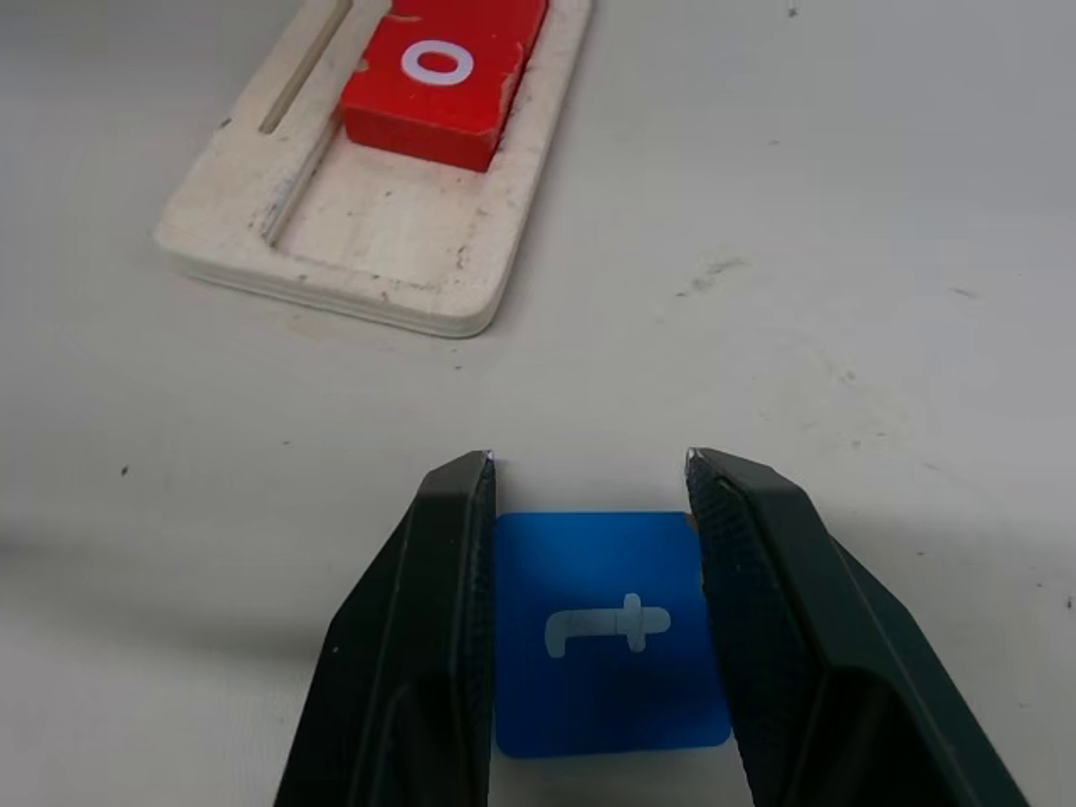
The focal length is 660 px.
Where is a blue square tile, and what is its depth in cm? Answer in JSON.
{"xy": [612, 632], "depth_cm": 8.9}
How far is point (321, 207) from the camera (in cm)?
12.7
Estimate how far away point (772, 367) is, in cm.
12.2
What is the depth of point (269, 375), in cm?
11.1
